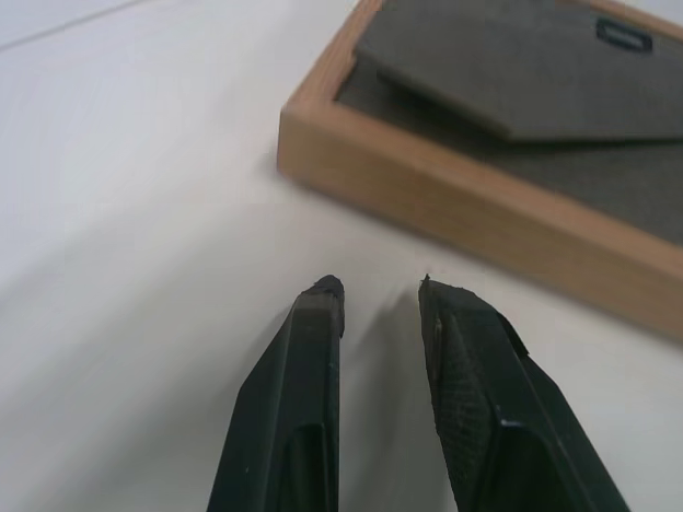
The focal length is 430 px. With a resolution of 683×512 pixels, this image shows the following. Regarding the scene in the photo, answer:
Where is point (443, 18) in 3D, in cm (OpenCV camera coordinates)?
(3.1, -7.3, 13.0)

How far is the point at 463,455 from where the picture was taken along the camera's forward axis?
0.067 meters

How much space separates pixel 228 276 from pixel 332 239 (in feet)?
0.095

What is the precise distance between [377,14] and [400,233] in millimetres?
62

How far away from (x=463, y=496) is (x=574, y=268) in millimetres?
64

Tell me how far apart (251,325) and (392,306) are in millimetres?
35

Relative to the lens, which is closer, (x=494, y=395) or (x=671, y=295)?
(x=494, y=395)

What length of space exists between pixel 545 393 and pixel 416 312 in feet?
0.162

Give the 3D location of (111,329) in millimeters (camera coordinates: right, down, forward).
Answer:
(-51, 16, 96)

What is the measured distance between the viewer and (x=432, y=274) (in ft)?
0.372

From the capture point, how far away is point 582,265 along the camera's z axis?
0.104 m

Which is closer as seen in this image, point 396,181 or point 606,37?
point 396,181

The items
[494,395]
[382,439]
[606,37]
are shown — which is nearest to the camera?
[494,395]

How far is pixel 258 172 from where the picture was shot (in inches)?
4.89

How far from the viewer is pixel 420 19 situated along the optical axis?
0.413 ft

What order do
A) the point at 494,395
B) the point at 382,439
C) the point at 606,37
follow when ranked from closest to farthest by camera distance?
1. the point at 494,395
2. the point at 382,439
3. the point at 606,37

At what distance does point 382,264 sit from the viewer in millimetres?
116

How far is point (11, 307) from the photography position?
95 mm

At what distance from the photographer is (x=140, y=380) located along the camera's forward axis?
0.299 ft

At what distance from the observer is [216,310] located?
0.101 m

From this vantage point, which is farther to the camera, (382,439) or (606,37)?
(606,37)

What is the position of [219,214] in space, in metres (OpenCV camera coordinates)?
(-0.032, -0.011, 0.115)
